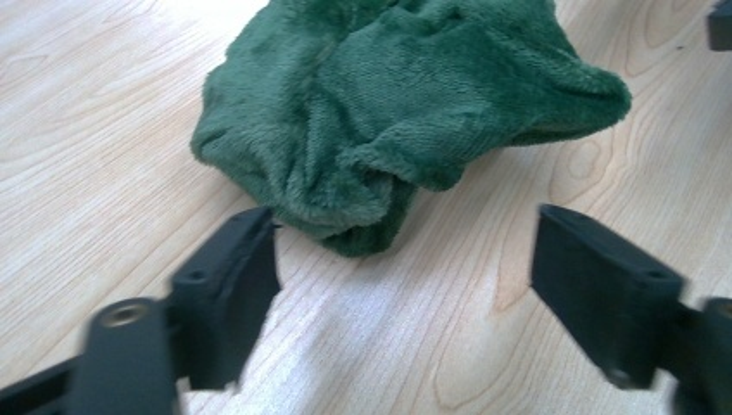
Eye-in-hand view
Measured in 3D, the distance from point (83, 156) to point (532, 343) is 8.8 in.
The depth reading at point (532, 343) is 5.6 in.
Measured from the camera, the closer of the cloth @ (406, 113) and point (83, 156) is the cloth @ (406, 113).
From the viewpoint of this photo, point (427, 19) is 5.3 in away.
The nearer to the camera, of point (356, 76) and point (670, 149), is point (356, 76).
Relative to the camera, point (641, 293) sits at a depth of 2.6 in.
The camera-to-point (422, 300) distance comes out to 5.9 in.
